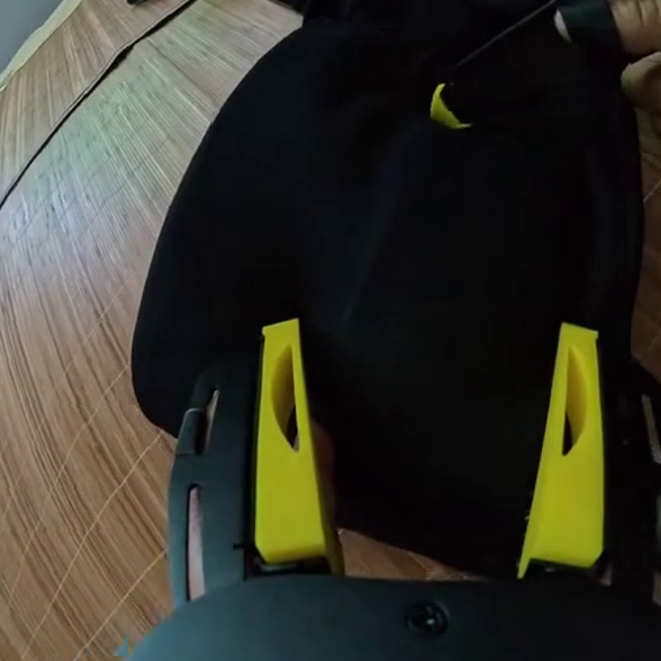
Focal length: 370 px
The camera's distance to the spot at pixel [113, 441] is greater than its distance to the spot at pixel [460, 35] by sixty millimetres.
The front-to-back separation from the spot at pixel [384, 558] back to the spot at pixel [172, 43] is one hundred ninety-two millimetres.
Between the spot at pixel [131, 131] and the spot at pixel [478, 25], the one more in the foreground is the spot at pixel [478, 25].
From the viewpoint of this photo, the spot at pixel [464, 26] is two hundred forty-seven millimetres away.
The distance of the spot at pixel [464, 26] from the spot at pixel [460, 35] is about ten millimetres.
